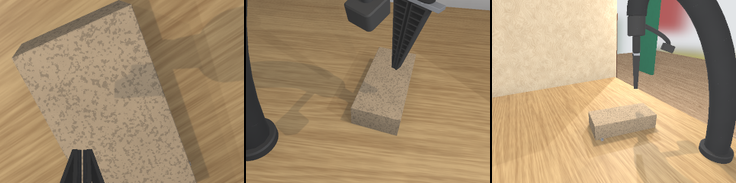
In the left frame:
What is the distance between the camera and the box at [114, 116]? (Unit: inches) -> around 9.6 in
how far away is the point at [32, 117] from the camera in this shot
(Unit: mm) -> around 289 mm
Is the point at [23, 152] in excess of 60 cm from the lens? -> no
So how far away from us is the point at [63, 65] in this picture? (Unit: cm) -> around 21.8 cm
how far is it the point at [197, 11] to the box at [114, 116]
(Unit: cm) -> around 13.6 cm
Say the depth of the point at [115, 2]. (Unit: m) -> around 0.256 m
